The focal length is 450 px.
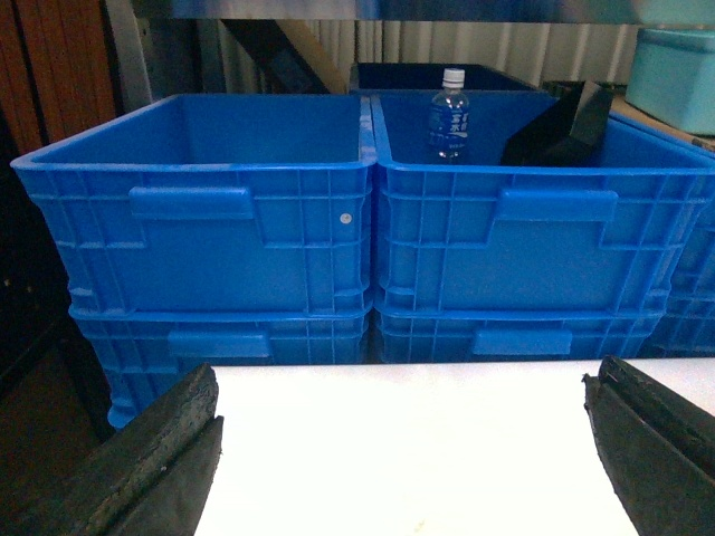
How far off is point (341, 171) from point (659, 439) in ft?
1.12

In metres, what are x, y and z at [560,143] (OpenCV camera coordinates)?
(0.258, -0.181, 0.601)

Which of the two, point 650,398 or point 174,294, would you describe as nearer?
point 650,398

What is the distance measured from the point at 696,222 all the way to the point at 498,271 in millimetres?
225

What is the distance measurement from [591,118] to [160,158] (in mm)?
601

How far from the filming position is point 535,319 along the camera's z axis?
469 millimetres

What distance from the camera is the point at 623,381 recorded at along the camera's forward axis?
0.291ft

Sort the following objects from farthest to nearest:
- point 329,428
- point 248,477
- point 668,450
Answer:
point 329,428 → point 248,477 → point 668,450

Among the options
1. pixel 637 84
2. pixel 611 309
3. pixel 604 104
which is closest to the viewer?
pixel 611 309

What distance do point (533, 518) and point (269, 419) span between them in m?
0.23

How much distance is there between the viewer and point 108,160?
19.94 inches

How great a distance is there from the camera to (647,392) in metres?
0.09

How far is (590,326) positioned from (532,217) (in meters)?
0.16

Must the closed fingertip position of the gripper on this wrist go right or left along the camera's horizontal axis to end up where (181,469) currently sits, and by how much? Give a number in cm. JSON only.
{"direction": "left", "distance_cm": 4.5}

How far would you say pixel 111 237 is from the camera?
41.2 centimetres

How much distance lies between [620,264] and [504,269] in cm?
11.6

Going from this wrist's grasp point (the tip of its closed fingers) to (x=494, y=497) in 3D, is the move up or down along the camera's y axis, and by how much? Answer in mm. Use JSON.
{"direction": "down", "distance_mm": 151}

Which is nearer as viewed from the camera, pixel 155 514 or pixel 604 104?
pixel 155 514

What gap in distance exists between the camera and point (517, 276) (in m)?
0.45

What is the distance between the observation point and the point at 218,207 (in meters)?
0.39

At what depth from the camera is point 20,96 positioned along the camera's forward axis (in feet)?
2.37

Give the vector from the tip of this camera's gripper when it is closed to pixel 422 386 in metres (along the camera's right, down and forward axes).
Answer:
(0.046, 0.087, 0.352)

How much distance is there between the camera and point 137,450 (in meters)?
0.07

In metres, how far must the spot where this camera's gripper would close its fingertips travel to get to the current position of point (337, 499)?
0.29

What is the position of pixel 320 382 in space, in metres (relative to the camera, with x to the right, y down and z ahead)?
(-0.049, 0.106, 0.458)

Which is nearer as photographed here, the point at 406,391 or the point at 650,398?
the point at 650,398

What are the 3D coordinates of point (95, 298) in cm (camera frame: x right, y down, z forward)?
(-26.9, 2.0, 44.1)
